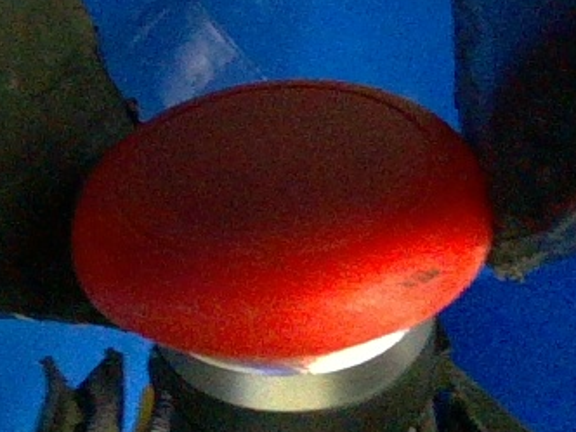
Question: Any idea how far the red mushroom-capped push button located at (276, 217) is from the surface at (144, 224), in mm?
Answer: ~13 mm

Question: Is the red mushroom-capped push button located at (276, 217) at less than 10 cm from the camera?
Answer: yep

